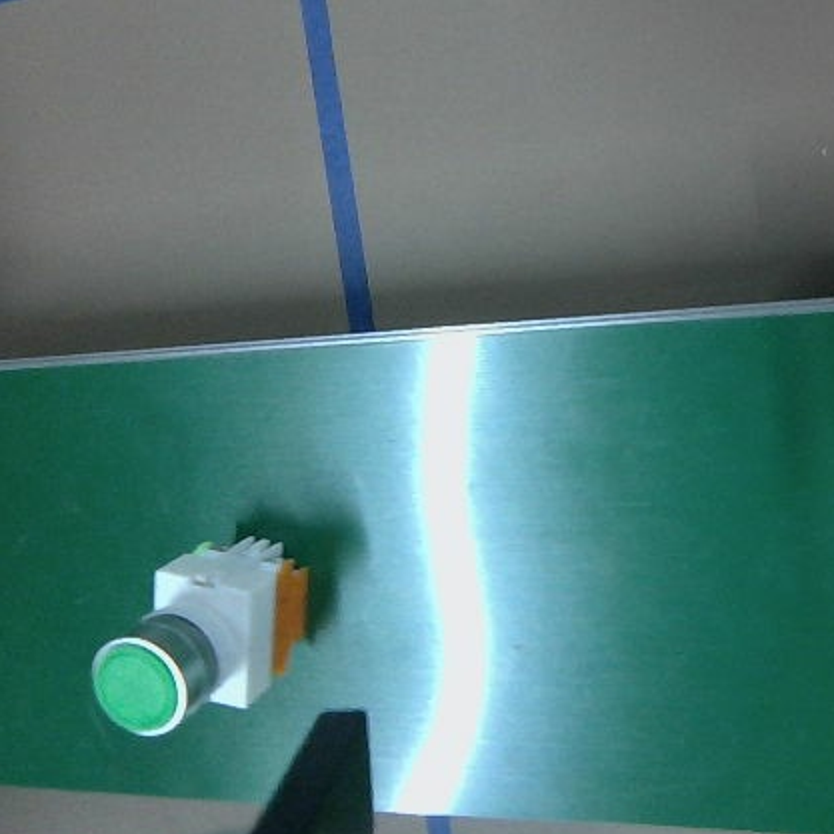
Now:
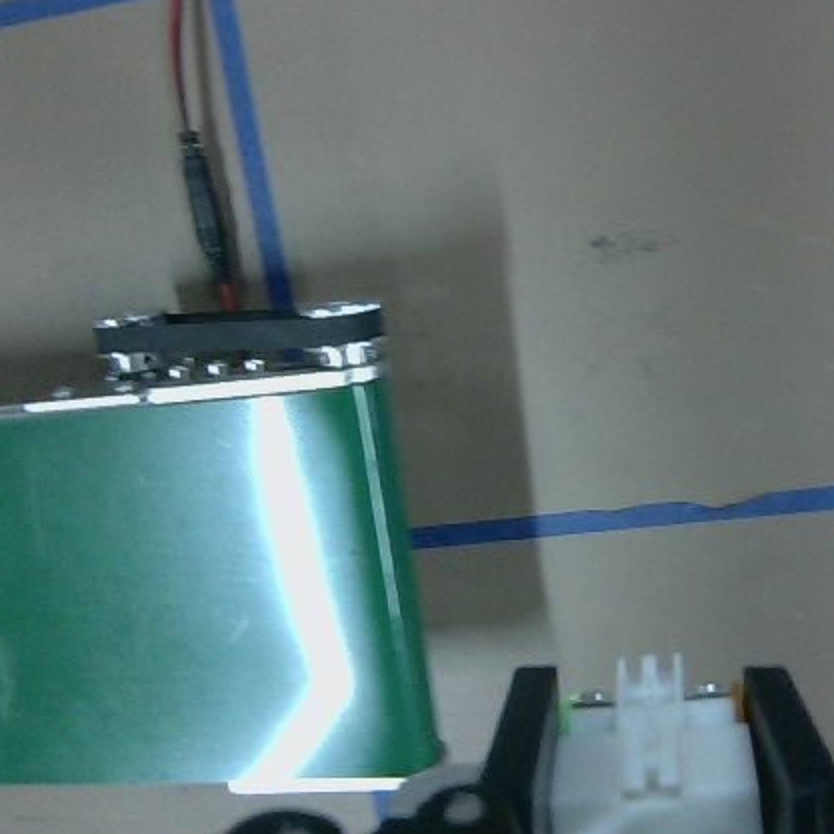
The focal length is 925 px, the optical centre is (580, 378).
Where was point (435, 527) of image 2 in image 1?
out of view
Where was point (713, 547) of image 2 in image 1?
out of view
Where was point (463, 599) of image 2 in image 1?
out of view
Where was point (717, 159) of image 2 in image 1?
out of view
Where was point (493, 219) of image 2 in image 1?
out of view
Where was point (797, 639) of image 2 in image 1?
out of view
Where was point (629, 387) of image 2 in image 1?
out of view
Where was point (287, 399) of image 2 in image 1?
out of view
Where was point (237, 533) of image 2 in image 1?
out of view
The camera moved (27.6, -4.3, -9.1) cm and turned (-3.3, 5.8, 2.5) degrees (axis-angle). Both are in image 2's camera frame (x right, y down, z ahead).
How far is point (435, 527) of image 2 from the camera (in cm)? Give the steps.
In image 1: out of view, so can't triangulate
Estimated depth ≈ 40.0 cm
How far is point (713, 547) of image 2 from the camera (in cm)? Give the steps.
In image 1: out of view, so can't triangulate
Estimated depth ≈ 38.8 cm
